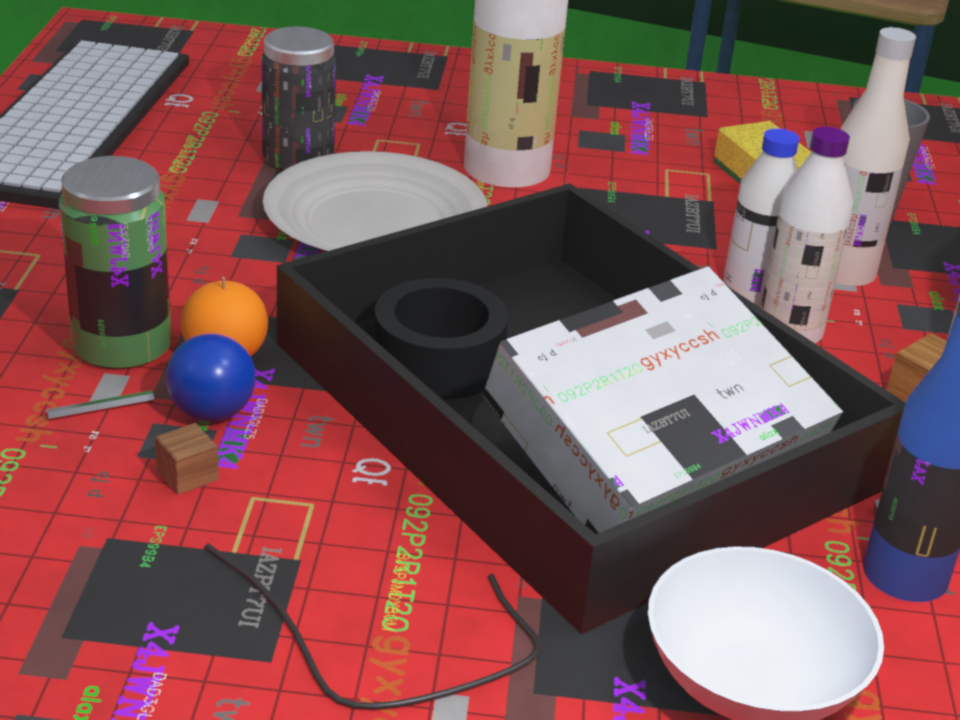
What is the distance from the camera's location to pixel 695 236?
1.48 metres

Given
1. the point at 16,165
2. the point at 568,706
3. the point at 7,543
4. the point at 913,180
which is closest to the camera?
the point at 568,706

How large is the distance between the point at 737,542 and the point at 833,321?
35.8 centimetres

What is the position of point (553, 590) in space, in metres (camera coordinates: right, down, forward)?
(0.049, 0.153, 1.025)

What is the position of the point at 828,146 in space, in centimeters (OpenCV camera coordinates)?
(27.9, -17.1, 123.9)

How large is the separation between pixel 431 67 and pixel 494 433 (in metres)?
0.72

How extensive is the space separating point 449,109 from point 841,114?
1.455 feet

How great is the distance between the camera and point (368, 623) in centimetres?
100.7

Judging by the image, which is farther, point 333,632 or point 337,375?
point 337,375

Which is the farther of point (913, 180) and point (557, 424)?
point (913, 180)

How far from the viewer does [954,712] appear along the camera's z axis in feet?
3.20

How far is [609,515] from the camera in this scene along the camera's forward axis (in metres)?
1.04

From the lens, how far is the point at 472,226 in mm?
1329

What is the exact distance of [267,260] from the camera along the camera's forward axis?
4.546ft

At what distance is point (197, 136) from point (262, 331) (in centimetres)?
42.8

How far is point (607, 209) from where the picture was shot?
4.429ft

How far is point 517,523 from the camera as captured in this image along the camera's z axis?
1039 mm

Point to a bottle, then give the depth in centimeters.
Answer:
[759, 214], 132.8 centimeters
